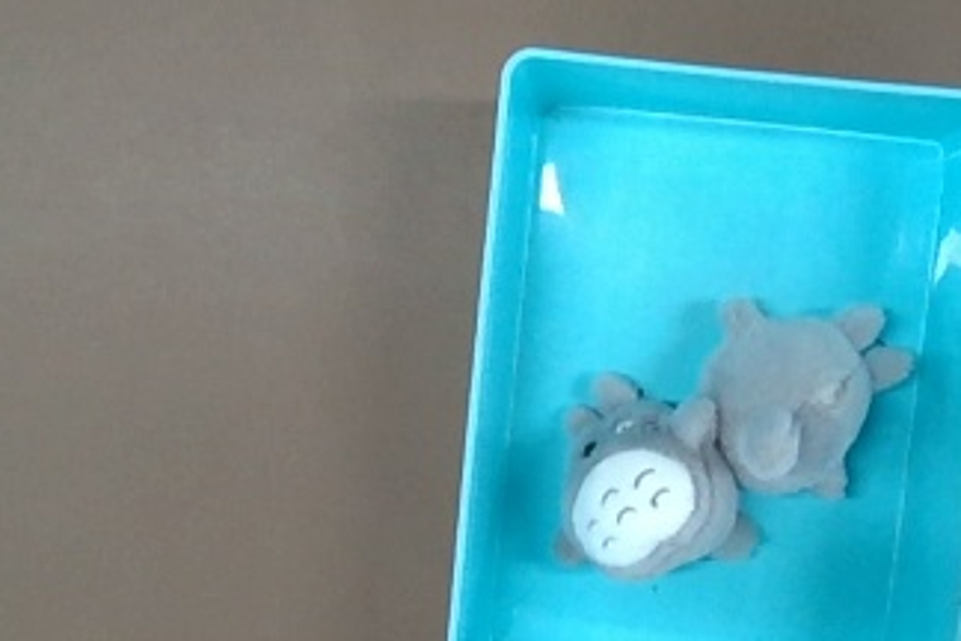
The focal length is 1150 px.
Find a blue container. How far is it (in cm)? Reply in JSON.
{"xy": [662, 191], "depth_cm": 62.8}
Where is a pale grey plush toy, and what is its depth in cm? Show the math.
Location: (651, 505)
Edge pixels: (652, 576), (668, 405)
Size in pixels = √((668 - 652)² + (576 - 405)²) = 172 px
Physical size ≈ 8.9 cm
Depth = focal length · physical size / size in pixels = 1150 · 8.9 / 172 = 59.5 cm
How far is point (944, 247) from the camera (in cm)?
61.3
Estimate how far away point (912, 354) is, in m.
0.629
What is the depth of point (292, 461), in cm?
64.6
